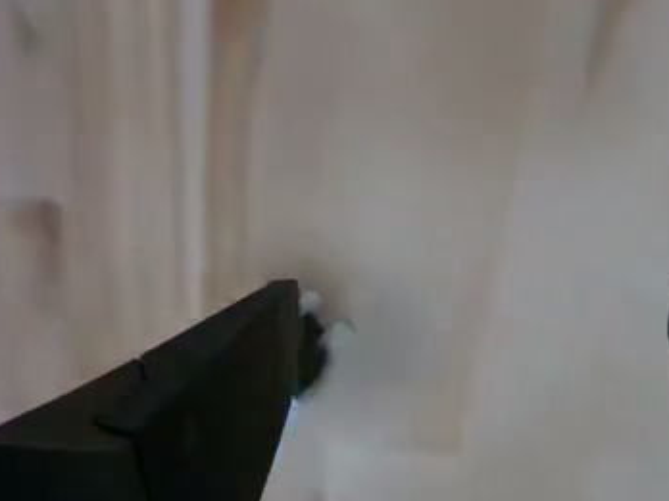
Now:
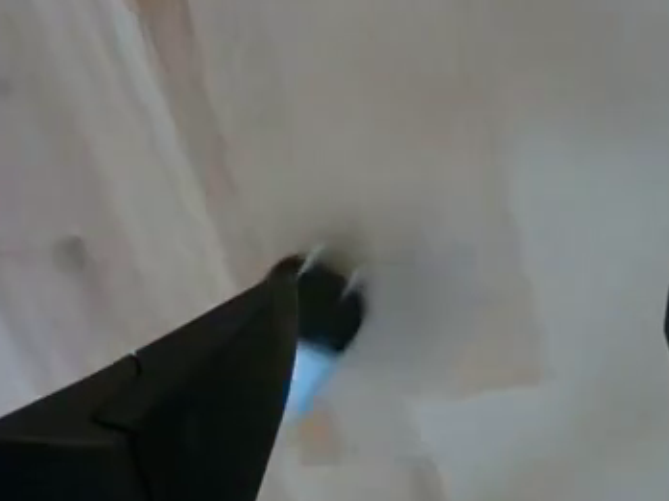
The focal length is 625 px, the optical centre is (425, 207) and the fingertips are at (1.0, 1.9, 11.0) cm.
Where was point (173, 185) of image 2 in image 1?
[180, 190]
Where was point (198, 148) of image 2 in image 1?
[220, 165]
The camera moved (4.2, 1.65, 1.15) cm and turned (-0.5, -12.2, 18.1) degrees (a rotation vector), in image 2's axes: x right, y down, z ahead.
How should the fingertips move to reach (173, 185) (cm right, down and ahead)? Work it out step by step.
Match in image 1: (180, 190)
Lens distortion: small
Corrected for the turn = (180, 190) rotated by (0.5, 12.2, -18.1) degrees = (327, 238)
Disparity in x = 327 - 173 = 154 px
Pixels from centre = 327 - 425 = -98 px
Depth = (focal length × move right - pixels from centre × move ahead) / disparity = (625 × 4.2 - (-98) × 1.15) / 154 = (2625 - (-112.7)) / 154 = 2737.7 / 154 = 17.8 cm
Right of the camera = (x - centre x) × depth / focal length = (173 - 425) × 17.8 / 625 = -7.2 cm
Down from the camera = (y - centre y) × depth / focal length = (185 - 207) × 17.8 / 625 = -0.6 cm
From the fingertips = (right, down, depth) - fingertips = (-7.2, -0.6, 17.8) - (1.0, 1.9, 11.0) = (-8.2, -2.5, 6.8) cm
Between the fingers? no
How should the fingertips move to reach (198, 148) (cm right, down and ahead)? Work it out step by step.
Match in image 1: (220, 165)
Lens distortion: small
Corrected for the turn = (220, 165) rotated by (0.5, 12.2, -18.1) degrees = (354, 204)
Disparity in x = 354 - 198 = 156 px
Pixels from centre = 354 - 425 = -71 px
Depth = (focal length × move right - pixels from centre × move ahead) / disparity = (625 × 4.2 - (-71) × 1.15) / 156 = (2625 - (-81.65)) / 156 = 2706.65 / 156 = 17.4 cm
Right of the camera = (x - centre x) × depth / focal length = (198 - 425) × 17.4 / 625 = -6.3 cm
Down from the camera = (y - centre y) × depth / focal length = (148 - 207) × 17.4 / 625 = -1.6 cm
From the fingertips = (right, down, depth) - fingertips = (-6.3, -1.6, 17.4) - (1.0, 1.9, 11.0) = (-7.3, -3.5, 6.4) cm
Between the fingers? no
